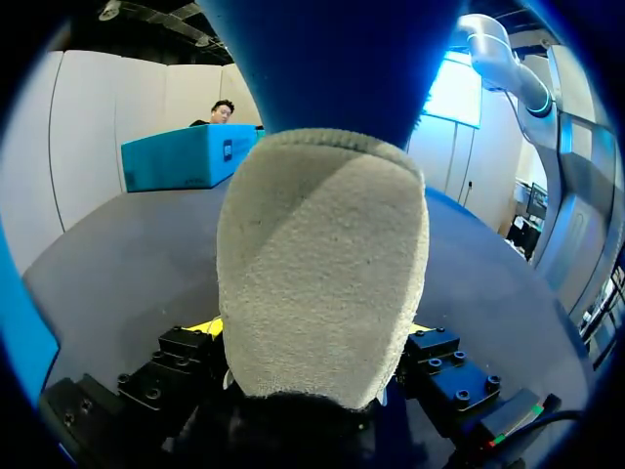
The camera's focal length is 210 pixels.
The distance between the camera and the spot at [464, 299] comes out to 163 mm.
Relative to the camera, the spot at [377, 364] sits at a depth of 51 mm.
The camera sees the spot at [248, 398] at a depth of 53 mm.
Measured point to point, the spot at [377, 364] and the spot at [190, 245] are 232 mm apart.
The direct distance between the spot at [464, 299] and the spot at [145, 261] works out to 349 mm.
